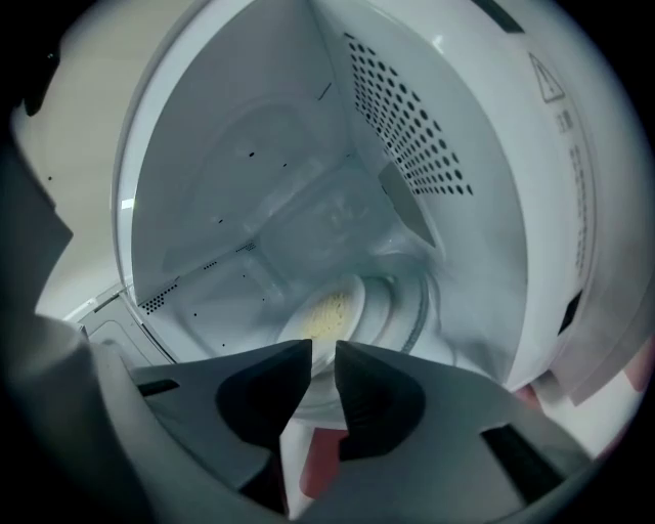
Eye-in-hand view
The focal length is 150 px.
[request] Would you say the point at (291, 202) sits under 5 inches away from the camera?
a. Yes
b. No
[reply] b.
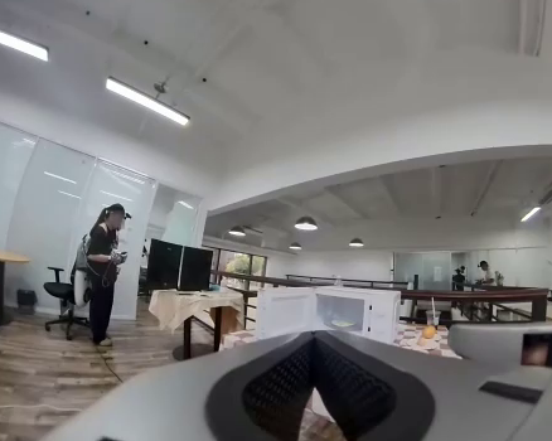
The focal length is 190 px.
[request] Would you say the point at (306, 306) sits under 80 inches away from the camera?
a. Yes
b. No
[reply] a.
